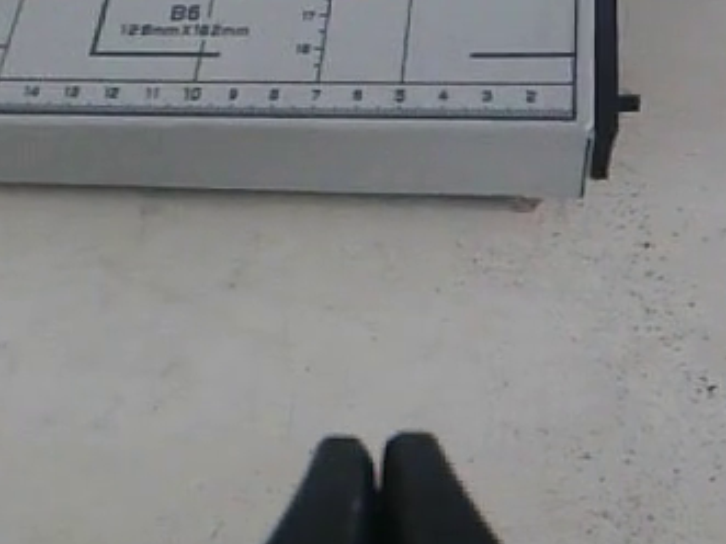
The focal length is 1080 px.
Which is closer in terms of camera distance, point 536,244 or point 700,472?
point 700,472

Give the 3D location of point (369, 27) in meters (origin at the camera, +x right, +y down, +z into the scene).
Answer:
(0.002, -0.059, 0.260)

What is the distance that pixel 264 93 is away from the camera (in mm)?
256

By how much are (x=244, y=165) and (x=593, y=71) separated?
88 mm

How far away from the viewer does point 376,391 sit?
0.850ft

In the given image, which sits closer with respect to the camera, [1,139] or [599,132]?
[599,132]

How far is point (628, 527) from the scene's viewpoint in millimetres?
237

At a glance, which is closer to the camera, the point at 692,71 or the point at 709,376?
the point at 709,376

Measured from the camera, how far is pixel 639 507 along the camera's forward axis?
0.238 metres

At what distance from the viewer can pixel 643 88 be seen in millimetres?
285

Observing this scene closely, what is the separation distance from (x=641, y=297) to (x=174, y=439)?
0.117 m

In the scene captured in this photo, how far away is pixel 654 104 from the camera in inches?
11.14

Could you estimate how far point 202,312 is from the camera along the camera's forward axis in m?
0.275

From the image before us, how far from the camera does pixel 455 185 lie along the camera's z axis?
267 mm

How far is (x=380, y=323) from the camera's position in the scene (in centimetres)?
26.7

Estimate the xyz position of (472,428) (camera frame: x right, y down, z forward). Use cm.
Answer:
(2.5, 3.6, 25.2)

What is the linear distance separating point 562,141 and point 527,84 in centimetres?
1.5

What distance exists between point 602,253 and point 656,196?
2.1cm

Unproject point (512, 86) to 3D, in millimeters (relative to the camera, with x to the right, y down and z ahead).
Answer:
(34, -43, 246)

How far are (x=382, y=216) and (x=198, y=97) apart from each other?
0.185ft

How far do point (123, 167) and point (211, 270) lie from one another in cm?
3.5
